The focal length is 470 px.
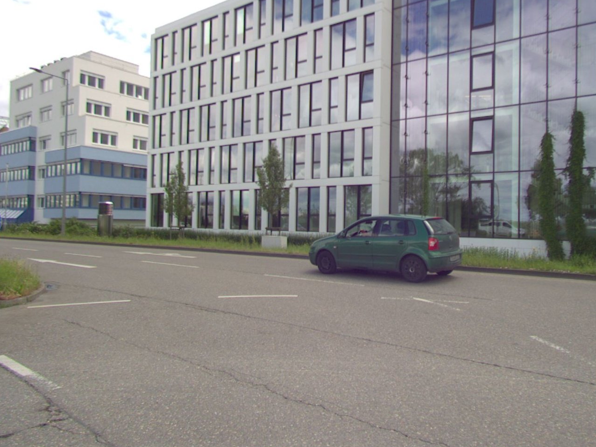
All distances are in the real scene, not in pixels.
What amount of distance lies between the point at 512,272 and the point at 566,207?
1786 centimetres

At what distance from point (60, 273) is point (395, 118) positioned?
2222 cm

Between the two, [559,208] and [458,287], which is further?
[559,208]

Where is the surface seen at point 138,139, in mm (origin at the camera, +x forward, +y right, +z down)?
(60082, -20012, -10368)

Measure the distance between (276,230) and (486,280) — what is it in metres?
18.4

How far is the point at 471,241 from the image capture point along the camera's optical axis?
382 inches

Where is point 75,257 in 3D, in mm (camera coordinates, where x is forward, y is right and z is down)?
(17958, -8219, 1202)

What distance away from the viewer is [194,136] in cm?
3959

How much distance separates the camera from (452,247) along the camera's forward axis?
933 cm

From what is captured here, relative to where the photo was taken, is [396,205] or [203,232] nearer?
[396,205]

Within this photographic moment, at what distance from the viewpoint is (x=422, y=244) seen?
9.77 meters

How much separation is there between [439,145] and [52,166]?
48.5m

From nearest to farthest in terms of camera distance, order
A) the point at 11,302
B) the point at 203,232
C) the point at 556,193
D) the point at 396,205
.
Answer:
the point at 11,302 < the point at 556,193 < the point at 396,205 < the point at 203,232

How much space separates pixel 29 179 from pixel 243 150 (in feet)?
133

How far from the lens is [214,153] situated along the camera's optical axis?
37.8 m

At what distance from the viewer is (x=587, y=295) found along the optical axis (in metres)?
7.93

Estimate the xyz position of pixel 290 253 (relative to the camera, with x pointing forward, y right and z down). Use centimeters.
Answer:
(1616, -24, 101)

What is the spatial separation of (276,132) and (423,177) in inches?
458

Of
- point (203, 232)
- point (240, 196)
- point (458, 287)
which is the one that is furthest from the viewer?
point (203, 232)

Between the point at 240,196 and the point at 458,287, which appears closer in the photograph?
the point at 458,287

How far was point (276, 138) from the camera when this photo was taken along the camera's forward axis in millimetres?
33570

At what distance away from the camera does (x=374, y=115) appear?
92.6ft

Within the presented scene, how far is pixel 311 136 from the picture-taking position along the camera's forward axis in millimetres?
31546
